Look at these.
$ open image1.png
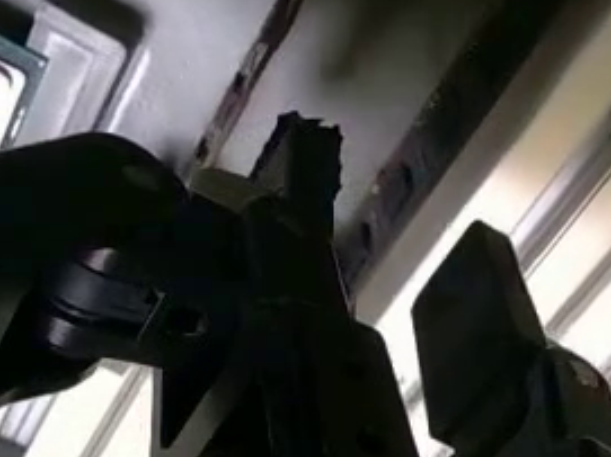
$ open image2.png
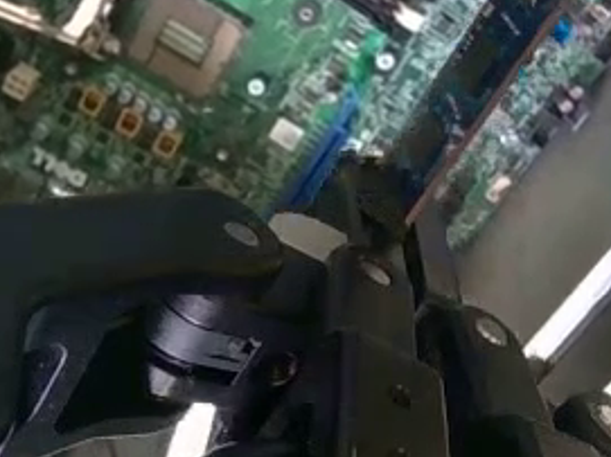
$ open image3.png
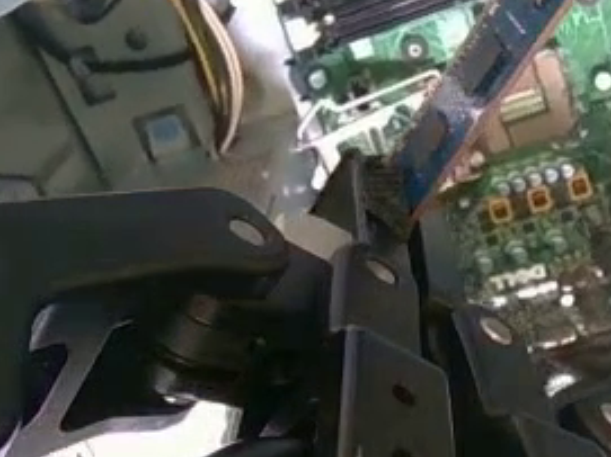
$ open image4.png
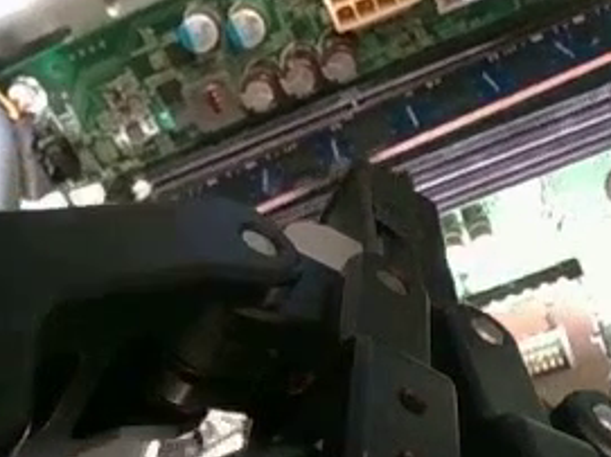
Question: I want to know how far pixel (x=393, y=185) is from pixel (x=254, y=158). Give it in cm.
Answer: Around 5.7 centimeters

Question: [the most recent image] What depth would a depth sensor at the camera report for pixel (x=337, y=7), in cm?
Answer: Around 17.9 centimeters

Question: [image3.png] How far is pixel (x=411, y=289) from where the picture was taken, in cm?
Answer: Around 12.7 centimeters

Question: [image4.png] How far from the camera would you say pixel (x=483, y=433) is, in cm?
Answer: Around 10.2 centimeters

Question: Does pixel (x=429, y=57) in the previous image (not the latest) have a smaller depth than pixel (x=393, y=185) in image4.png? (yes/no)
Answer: No

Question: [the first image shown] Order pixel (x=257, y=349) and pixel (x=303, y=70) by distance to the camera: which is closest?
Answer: Pixel (x=257, y=349)

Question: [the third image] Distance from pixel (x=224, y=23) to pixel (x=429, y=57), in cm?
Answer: Around 8.8 centimeters

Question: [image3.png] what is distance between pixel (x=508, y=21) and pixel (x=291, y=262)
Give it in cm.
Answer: Around 6.1 centimeters

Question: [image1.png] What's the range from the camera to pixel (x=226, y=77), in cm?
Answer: Around 17.8 centimeters

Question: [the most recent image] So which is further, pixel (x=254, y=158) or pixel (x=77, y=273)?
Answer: Pixel (x=254, y=158)

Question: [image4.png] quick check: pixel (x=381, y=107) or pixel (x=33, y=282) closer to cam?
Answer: Pixel (x=33, y=282)

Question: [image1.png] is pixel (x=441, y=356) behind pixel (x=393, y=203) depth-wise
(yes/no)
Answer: No

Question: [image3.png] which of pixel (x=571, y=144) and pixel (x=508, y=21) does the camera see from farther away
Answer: Pixel (x=571, y=144)

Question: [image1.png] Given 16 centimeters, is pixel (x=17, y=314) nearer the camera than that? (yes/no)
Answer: Yes

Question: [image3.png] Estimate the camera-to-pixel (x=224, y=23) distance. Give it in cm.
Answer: Around 38.4 centimeters

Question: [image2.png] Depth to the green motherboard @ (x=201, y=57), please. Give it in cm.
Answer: Around 38.8 centimeters

